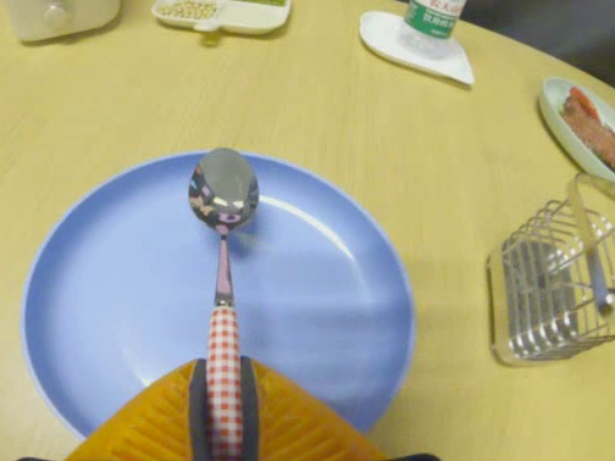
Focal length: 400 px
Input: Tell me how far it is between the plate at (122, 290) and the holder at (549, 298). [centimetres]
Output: Straight line: 25.2 centimetres.
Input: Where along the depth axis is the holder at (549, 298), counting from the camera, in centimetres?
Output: The depth is 20.3 centimetres.
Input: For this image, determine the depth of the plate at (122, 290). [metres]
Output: It's about 0.211 metres away.
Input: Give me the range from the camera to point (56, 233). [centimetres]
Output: Looks like 20.0 centimetres.
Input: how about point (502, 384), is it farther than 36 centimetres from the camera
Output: no
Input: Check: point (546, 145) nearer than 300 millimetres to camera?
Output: no
